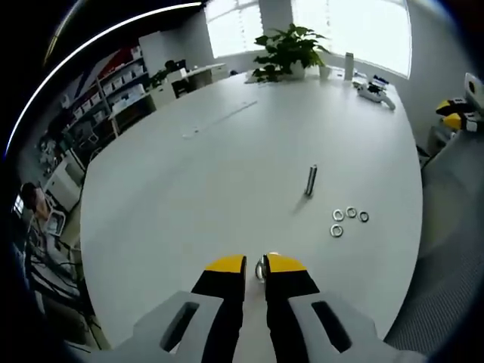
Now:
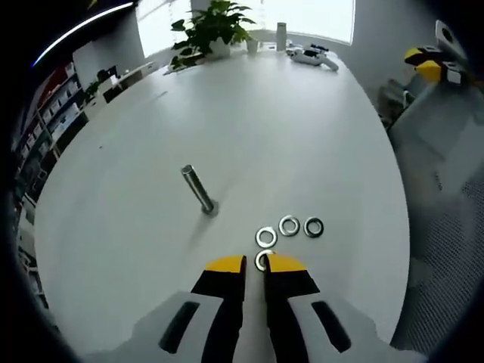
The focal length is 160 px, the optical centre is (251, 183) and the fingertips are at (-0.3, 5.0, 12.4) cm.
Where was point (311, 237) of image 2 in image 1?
[361, 221]
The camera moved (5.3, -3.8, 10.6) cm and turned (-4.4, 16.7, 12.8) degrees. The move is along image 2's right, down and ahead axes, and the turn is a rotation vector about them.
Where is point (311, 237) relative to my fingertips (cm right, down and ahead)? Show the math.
In image 1: (361, 221)
Lens distortion: significant, but it mostly cancels in the depth
Corrected for the turn = (361, 221) rotated by (4.4, -16.7, -12.8) degrees = (305, 187)
Disparity in y = 187 − 237 = -50 px
Pixels from centre = 187 − 183 = 4 px
Depth = (focal length × move down − pixels from centre × move ahead) / disparity = (160 × (-3.8) − 4 × 10.6) / (-50) = (-608 − 42.4) / (-50) = -650.4 / (-50) = 13.0 cm
Right of the camera ≈ 5.4 cm
Down from the camera ≈ 4.8 cm
Offset = (right, down, depth) − fingertips = (5.4, 4.8, 13.0) − (-0.3, 5.0, 12.4) = (5.7, -0.2, 0.6) cm
Is that point where the fingertips would close? no
